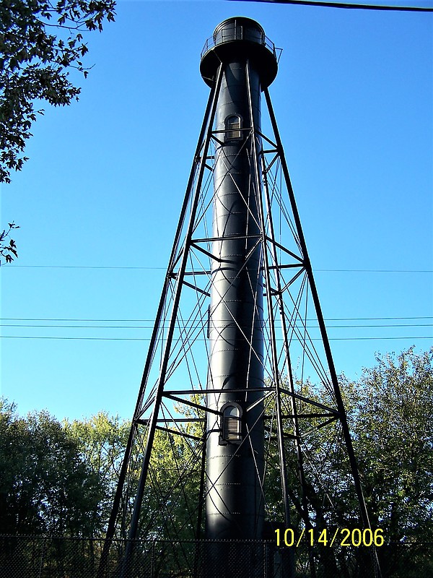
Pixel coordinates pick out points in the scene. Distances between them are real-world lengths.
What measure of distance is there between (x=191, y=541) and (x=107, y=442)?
88.8ft

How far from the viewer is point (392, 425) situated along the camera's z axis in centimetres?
2653

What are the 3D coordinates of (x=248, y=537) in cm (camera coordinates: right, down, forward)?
(76, 586, 1466)

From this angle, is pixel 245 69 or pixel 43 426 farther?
pixel 43 426

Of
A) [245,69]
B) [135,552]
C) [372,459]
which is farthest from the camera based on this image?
[372,459]

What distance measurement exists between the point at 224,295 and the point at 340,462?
13441 mm

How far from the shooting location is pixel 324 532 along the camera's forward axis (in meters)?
14.7

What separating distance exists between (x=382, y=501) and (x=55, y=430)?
51.2 feet

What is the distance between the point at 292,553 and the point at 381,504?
12.8 meters

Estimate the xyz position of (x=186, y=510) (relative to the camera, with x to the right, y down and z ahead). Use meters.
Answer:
(-1.35, 9.94, 27.97)

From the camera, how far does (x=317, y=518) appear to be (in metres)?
24.4

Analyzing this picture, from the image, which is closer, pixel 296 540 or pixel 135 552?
pixel 135 552

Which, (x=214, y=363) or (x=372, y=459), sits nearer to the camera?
(x=214, y=363)

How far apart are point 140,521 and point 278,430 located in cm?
2046

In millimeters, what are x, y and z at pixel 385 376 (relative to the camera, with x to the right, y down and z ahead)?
(7612, 3912, 27984)

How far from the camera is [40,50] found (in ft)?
30.3

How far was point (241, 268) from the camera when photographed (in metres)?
17.0

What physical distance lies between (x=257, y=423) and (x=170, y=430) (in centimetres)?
239

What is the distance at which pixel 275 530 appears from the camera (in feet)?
49.8

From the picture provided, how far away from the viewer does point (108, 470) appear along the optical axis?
1448 inches

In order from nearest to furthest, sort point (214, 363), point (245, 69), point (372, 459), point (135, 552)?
point (135, 552)
point (214, 363)
point (245, 69)
point (372, 459)

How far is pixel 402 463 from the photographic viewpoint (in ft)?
83.4

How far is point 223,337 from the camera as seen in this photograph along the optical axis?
1653 centimetres
